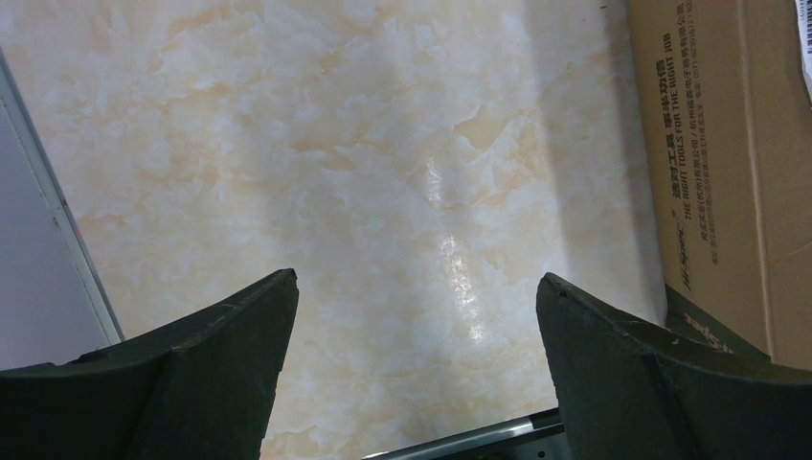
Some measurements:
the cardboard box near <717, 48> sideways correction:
right 154 mm
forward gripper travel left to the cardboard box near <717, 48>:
122 mm
